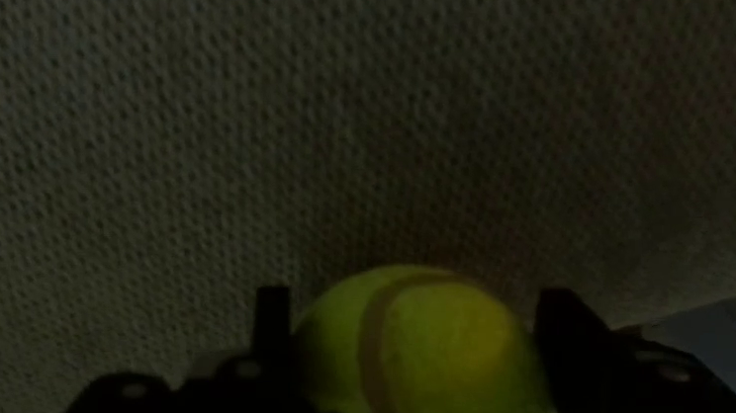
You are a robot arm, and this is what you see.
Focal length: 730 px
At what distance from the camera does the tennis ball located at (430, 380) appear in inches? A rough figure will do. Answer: about 6in
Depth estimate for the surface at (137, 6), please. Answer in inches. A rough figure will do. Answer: about 6in
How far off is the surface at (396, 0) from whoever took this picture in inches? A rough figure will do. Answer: about 6in
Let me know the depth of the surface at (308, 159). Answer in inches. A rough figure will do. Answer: about 6in
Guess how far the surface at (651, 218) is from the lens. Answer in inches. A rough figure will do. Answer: about 8in
